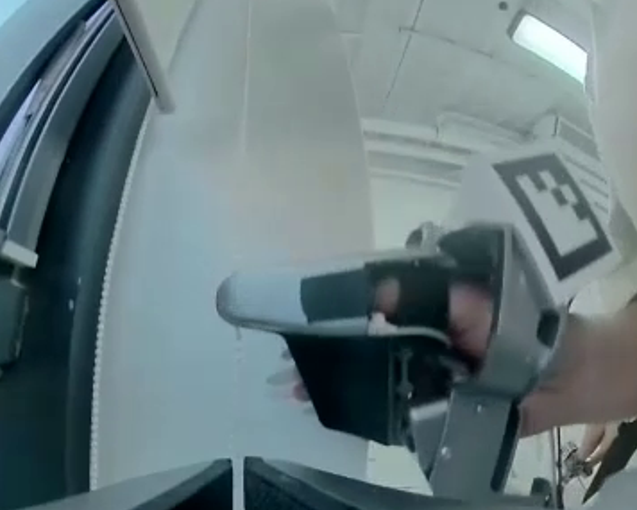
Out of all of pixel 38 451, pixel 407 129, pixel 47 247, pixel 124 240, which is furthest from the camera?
pixel 407 129

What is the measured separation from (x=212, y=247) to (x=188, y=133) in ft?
0.432

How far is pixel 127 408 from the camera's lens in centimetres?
14.2

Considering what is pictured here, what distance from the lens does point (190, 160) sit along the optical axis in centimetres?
23.3

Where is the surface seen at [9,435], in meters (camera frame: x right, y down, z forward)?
(-0.229, 0.124, 0.085)

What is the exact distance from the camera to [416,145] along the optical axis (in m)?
1.919

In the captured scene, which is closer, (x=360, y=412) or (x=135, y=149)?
(x=360, y=412)

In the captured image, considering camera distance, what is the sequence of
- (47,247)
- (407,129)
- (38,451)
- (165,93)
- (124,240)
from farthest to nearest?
(407,129), (165,93), (124,240), (47,247), (38,451)

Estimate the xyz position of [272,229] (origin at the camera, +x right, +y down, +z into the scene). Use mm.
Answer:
(-35, -20, 215)

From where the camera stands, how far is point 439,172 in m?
2.167

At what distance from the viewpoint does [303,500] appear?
59 millimetres

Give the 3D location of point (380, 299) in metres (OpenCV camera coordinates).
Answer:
(0.023, 0.016, 0.104)

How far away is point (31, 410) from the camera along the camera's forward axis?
0.329 feet

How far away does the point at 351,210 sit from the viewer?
0.767 feet

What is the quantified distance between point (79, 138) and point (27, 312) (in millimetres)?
171

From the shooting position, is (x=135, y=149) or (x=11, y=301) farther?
(x=135, y=149)

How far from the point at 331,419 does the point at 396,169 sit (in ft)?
7.293

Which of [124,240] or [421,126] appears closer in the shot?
[124,240]

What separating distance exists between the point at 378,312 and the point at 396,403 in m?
0.063

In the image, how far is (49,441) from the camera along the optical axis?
0.097 meters

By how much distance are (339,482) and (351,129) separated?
27.9 centimetres

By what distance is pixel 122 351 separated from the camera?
0.158m

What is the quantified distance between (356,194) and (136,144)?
0.220 metres
